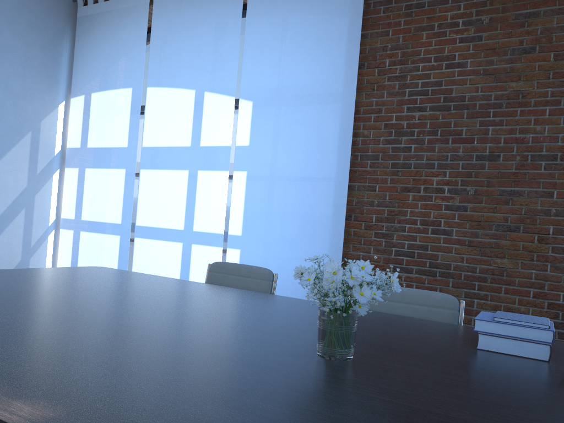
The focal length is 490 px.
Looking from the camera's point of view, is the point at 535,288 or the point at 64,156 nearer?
the point at 535,288

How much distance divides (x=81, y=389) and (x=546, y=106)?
365 centimetres

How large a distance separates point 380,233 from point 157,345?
2.97m

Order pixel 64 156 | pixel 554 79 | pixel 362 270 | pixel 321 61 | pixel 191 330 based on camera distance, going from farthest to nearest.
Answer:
pixel 64 156, pixel 321 61, pixel 554 79, pixel 191 330, pixel 362 270

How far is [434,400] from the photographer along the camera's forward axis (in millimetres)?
1123

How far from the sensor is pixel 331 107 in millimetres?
4284

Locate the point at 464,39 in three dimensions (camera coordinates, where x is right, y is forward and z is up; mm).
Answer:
(1432, 3827, 1498)

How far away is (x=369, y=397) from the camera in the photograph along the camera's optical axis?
1.11 meters

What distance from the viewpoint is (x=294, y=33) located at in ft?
14.8

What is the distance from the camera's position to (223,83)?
487 centimetres

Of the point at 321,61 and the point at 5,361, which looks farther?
the point at 321,61

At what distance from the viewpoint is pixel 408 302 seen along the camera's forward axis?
2.46 m

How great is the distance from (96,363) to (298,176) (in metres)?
3.39

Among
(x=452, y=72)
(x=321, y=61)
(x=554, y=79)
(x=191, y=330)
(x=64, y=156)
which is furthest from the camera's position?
(x=64, y=156)

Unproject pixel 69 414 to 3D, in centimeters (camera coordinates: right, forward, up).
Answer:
(-38, 88, -33)

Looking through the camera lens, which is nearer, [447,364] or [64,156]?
[447,364]

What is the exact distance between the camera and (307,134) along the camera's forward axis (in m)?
4.39

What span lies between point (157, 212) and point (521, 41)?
3726 mm

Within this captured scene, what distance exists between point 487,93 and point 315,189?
1.56 metres

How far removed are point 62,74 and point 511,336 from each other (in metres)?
6.02

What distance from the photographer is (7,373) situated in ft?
3.49

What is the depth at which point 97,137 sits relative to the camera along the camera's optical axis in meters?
5.76

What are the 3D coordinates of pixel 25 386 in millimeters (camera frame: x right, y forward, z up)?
(-524, 995, -318)
